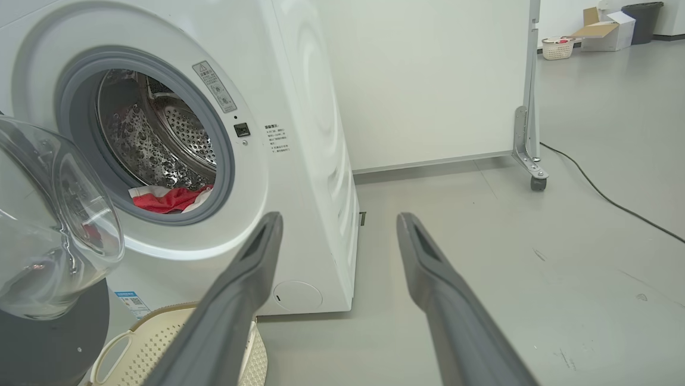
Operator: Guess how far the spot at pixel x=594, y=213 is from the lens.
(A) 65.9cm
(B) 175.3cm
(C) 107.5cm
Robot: A
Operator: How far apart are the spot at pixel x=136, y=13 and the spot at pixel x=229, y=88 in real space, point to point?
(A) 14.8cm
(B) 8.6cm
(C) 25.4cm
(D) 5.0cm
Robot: A
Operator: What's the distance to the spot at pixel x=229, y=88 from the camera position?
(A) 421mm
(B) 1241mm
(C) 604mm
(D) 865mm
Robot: A
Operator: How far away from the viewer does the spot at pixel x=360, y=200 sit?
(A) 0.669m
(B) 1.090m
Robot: B
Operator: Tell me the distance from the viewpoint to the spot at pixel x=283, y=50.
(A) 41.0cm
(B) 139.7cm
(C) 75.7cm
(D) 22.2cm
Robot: A
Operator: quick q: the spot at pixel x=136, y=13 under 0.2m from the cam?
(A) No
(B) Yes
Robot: A
